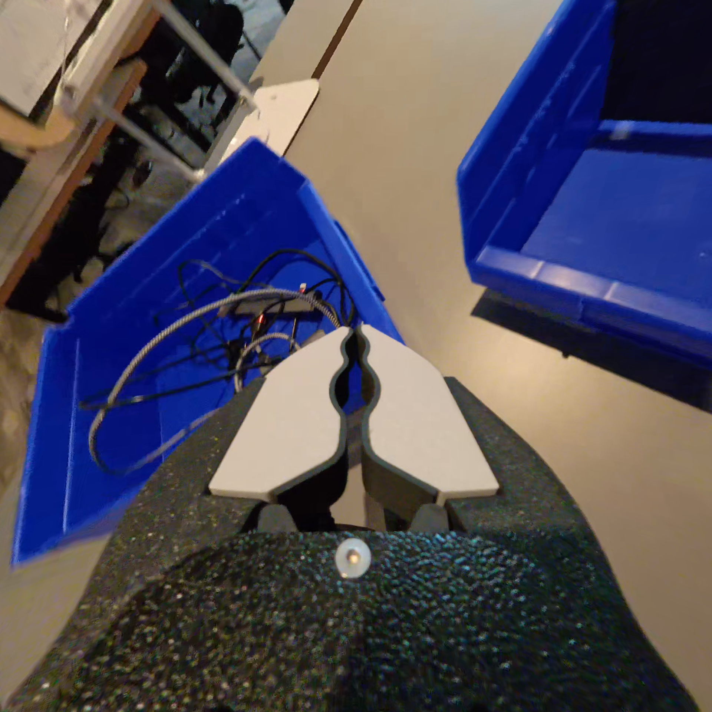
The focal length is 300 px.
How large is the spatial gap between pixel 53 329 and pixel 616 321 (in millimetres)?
450

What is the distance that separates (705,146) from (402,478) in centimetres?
28.3

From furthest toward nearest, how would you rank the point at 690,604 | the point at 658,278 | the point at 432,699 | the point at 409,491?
the point at 658,278 → the point at 690,604 → the point at 409,491 → the point at 432,699

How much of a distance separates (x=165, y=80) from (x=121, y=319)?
2150 millimetres

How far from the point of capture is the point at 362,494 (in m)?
0.215

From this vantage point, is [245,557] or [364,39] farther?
[364,39]

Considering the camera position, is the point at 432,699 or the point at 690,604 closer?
the point at 432,699

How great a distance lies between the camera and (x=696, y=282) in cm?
16.8

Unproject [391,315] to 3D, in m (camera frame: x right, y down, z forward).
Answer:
(0.030, -0.033, 0.248)

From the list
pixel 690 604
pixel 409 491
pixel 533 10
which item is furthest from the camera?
pixel 533 10

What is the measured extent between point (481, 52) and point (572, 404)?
0.341 m

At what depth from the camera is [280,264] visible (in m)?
0.315

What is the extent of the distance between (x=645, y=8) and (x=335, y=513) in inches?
13.37

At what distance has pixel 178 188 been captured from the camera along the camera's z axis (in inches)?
89.96

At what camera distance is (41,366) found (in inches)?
10.59

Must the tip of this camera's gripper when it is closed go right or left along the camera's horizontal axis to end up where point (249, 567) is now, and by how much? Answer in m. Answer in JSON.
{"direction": "left", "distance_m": 0.017}

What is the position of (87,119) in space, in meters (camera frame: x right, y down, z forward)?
(-1.089, -0.958, 1.212)

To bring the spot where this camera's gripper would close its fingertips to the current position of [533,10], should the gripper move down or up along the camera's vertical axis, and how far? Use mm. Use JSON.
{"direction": "up", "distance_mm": 310}

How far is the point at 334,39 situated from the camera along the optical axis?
0.416 meters

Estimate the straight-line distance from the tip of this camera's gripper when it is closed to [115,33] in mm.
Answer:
447

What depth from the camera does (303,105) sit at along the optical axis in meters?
0.393

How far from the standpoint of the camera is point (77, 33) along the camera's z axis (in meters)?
0.301

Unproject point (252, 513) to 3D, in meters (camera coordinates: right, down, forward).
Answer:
(-0.021, 0.032, 0.060)

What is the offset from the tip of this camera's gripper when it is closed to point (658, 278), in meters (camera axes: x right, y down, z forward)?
(0.178, -0.036, 0.032)

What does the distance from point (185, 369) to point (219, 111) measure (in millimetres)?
2486

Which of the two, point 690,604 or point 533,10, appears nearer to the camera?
point 690,604

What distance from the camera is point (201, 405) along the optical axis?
0.305 m
